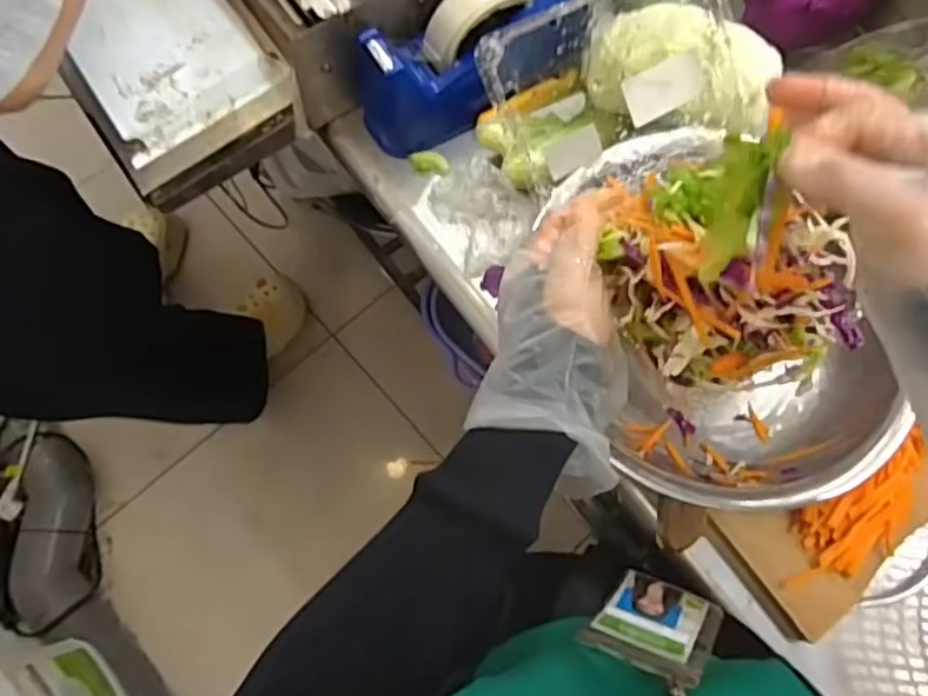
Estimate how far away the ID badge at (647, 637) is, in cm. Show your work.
Edge pixels: (607, 599), (711, 655)
True size ≈ 6.8 cm
Size in pixels = √((711 − 607)² + (655 − 599)²) = 118 px
Focal length ≈ 730 px
Distance from the camera = focal length × true size ÷ size in pixels = 730 × 6.8 ÷ 118 = 42.1 cm
